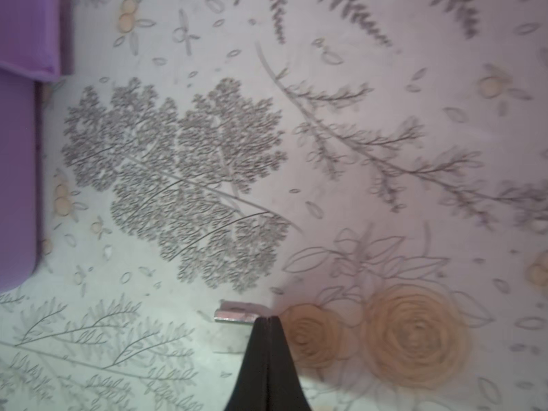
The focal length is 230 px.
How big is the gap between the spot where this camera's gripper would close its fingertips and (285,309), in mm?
12

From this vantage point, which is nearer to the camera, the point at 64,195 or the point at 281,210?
the point at 281,210

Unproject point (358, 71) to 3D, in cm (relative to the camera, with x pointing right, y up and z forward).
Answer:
(3.4, 5.2, 9.4)

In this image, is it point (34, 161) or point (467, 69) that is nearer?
point (467, 69)

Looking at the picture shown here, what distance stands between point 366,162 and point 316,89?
0.036m

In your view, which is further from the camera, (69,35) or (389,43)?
(69,35)

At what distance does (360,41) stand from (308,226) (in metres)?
0.075

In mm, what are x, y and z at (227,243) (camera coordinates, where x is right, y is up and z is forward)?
(-22, -16, 106)

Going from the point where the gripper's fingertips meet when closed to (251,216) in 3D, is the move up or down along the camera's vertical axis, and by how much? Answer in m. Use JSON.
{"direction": "up", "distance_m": 0.044}

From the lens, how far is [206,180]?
4.23 inches

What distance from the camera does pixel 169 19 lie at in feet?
0.356

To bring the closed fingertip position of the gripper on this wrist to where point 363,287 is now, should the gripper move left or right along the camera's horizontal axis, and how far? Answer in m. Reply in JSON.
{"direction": "right", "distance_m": 0.040}

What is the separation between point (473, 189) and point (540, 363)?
0.062 m

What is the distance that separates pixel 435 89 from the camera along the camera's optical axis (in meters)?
0.090

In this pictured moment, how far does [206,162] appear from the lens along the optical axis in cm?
10.7

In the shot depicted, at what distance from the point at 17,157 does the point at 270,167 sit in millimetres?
130

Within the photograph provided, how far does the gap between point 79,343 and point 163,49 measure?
151 mm

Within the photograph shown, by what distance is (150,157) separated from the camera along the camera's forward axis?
112 millimetres

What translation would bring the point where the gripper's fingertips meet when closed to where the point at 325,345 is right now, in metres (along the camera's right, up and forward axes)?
(0.025, -0.007, 0.004)

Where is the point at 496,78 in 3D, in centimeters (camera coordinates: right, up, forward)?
(8.2, 4.4, 8.6)

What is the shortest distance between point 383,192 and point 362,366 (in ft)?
0.222

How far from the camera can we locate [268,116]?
0.333 feet

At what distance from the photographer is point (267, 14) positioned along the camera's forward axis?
0.328 ft

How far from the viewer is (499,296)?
88 millimetres

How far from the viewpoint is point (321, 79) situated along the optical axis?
0.097 meters
